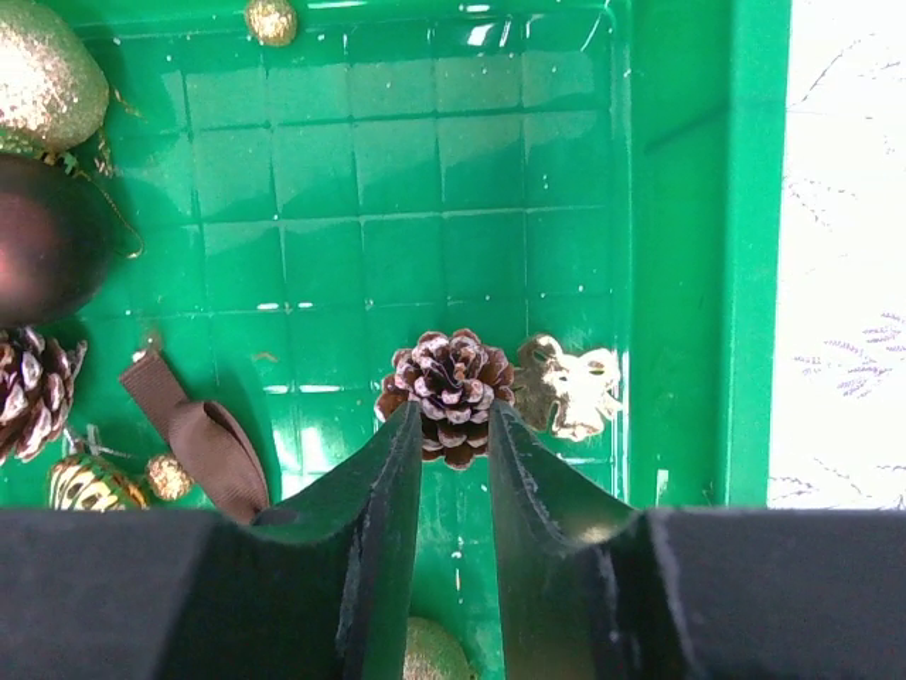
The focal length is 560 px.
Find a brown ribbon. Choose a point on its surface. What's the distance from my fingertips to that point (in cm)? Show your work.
Where the fingertips would meet: pixel (451, 418), depth ≈ 14.9 cm
Brown ribbon: pixel (205, 438), depth ≈ 17.0 cm
Forward = object depth - fingertip depth = 17.0 - 14.9 = 2.1 cm
Right of the fingertips ≈ -7.6 cm
Down from the fingertips ≈ 0.9 cm
Total distance = √(forward² + right² + down²) = √(2.1² + (-7.6)² + 0.9²) = 7.9 cm
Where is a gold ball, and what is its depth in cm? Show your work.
Position in the image: (272, 20)
Edge pixels: (247, 23), (297, 23)
Size in the image = 297 - 247 = 50 px
Real size ≈ 1.4 cm
Depth = focal length · real size / size in the image = 560 · 1.4 / 50 = 15.7 cm
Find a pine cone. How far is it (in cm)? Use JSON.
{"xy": [455, 374], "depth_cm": 15.1}
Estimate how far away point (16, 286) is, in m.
0.144
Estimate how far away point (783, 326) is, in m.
0.178
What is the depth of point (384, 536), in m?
0.074
